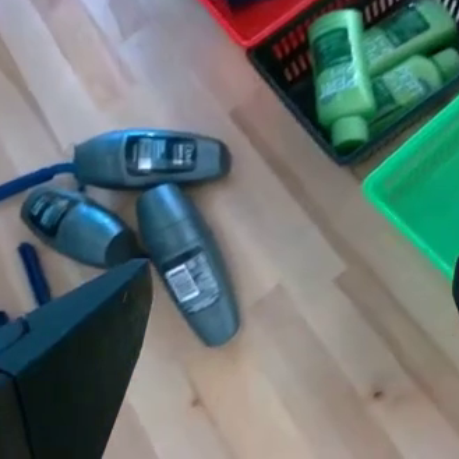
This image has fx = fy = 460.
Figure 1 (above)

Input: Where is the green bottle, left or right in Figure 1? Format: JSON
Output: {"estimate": "right"}
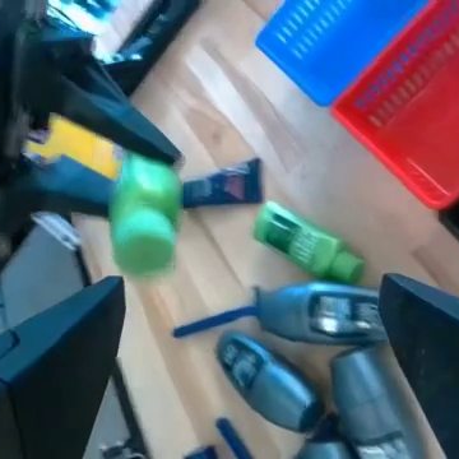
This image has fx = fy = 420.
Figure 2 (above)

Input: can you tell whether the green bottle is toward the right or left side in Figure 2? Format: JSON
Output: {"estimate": "right"}
